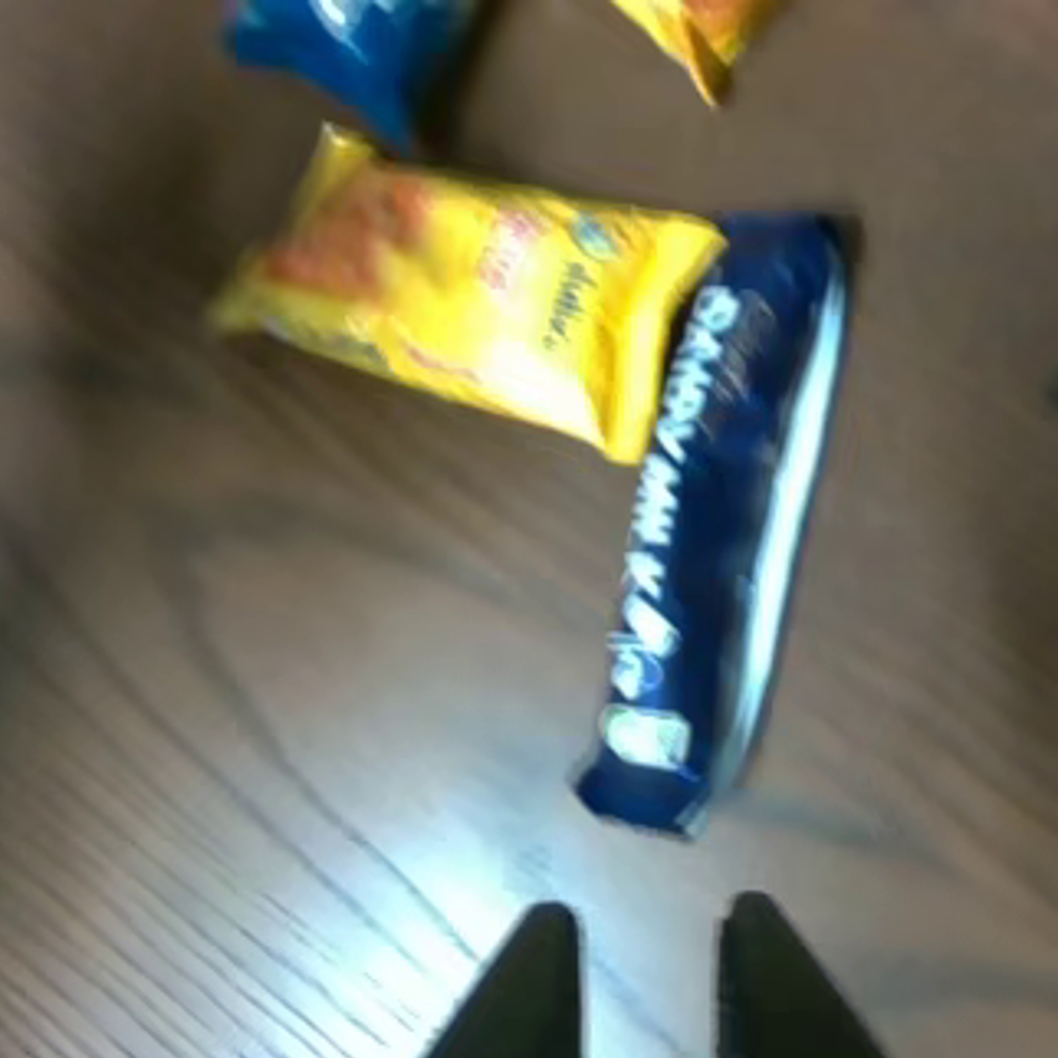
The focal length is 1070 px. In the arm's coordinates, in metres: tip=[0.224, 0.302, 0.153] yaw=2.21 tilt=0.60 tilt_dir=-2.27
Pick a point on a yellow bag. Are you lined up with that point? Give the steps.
Yellow bag: at (494, 294)
Spot straight below the gripper: (757, 841)
Error right in the picture ≈ -0.058 m
Error up in the picture ≈ 0.125 m
Picture right, in the arm's axes = (cos(yaw), sin(yaw)) = (cos(2.21), sin(2.21)) = (-0.597, 0.803)
Picture up, in the arm's axes = (-sin(yaw), cos(yaw)) = (-0.803, -0.597)
Move = error right × picture right + error up × picture up = -0.058 × (-0.597, 0.803) + 0.125 × (-0.803, -0.597) = (-0.066, -0.121) m
New position = tip + move = (0.224, 0.302) + (-0.066, -0.121) = (0.158, 0.181) m
Length of the move = √((-0.066)² + (-0.121)²) = 0.138 m
Lined up (within 0.02 m)? 0.138 ≥ 0.02, so no
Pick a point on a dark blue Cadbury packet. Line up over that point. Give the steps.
Dark blue Cadbury packet: at (763, 317)
Spot straight below the gripper: (757, 841)
Error right in the picture ≈ 0.004 m
Error up in the picture ≈ 0.119 m
Picture right, in the arm's axes = (cos(yaw), sin(yaw)) = (cos(2.21), sin(2.21)) = (-0.597, 0.803)
Picture up, in the arm's axes = (-sin(yaw), cos(yaw)) = (-0.803, -0.597)
Move = error right × picture right + error up × picture up = 0.004 × (-0.597, 0.803) + 0.119 × (-0.803, -0.597) = (-0.098, -0.068) m
New position = tip + move = (0.224, 0.302) + (-0.098, -0.068) = (0.126, 0.234) m
Length of the move = √((-0.098)² + (-0.068)²) = 0.119 m
Lined up before the move (within 0.02 m)? 0.119 ≥ 0.02, so no
